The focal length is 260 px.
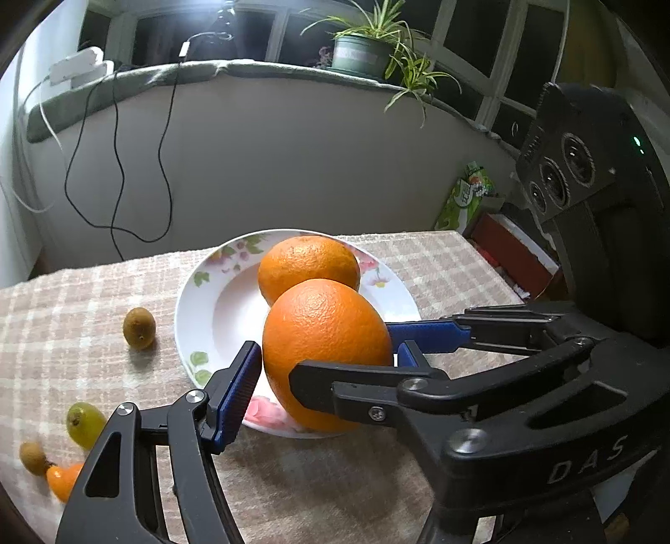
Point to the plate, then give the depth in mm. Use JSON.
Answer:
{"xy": [197, 301], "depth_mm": 164}

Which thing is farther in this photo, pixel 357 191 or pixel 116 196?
pixel 357 191

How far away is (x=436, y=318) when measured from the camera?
0.242m

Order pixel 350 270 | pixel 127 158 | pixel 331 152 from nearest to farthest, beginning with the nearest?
pixel 350 270 → pixel 127 158 → pixel 331 152

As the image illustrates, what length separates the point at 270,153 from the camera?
18.20 inches

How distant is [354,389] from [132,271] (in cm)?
24.1

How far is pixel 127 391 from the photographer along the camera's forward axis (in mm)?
125

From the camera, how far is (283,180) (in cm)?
52.3

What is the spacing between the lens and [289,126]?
17.20 inches

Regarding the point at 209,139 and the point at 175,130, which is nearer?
the point at 175,130

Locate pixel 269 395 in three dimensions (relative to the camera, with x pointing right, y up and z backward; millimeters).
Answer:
(-36, -71, -140)

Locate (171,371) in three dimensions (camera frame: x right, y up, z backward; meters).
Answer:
(-0.112, -0.067, -0.148)

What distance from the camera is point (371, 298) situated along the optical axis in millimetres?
216

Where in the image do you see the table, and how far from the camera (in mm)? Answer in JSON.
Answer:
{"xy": [377, 473], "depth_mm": 129}

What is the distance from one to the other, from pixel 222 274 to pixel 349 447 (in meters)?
0.157

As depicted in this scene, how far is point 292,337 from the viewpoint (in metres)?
0.103

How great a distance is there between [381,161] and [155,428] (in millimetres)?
650

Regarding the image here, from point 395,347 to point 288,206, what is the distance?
0.499m

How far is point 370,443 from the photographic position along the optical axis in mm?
144
